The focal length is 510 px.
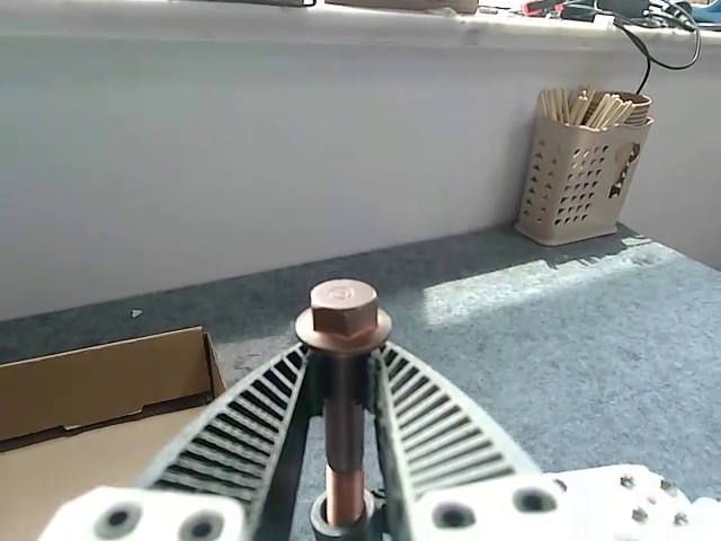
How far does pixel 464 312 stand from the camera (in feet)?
1.688

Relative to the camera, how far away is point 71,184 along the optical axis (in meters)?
0.428

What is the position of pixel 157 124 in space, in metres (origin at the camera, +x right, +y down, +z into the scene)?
(-0.173, -0.124, 0.437)

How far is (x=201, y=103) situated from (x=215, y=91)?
0.016 m

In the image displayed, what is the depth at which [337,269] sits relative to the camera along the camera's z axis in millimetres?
574

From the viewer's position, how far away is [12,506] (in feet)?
0.982

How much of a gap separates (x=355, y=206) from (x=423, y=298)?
0.427 feet

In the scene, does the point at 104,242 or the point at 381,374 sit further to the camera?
the point at 104,242

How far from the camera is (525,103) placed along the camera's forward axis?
2.037 ft

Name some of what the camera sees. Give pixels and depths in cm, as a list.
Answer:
- bolt (343, 418): 12.0 cm

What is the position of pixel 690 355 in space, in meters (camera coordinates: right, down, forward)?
(0.308, 0.080, 0.476)

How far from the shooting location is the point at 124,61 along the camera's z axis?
1.324 feet

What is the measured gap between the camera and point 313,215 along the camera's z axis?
55.4cm

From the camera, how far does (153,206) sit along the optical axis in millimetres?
468

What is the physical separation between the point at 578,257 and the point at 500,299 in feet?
0.542

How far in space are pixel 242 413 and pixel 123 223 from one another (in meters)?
0.419

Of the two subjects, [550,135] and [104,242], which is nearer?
[104,242]

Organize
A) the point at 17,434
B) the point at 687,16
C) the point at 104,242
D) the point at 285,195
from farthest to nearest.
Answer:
the point at 687,16 → the point at 285,195 → the point at 104,242 → the point at 17,434
